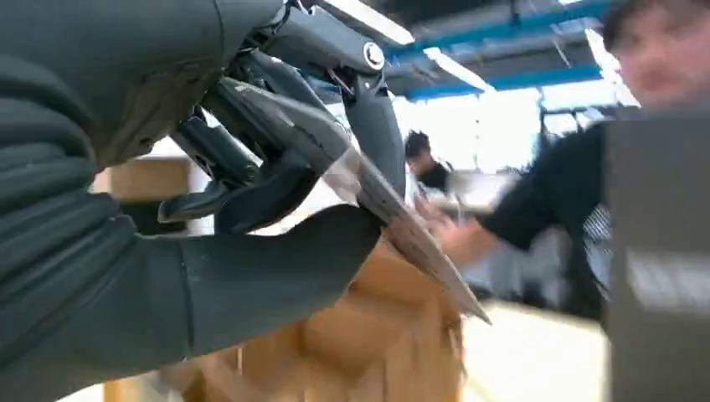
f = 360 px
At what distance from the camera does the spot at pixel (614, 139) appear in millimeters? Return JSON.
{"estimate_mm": 176}
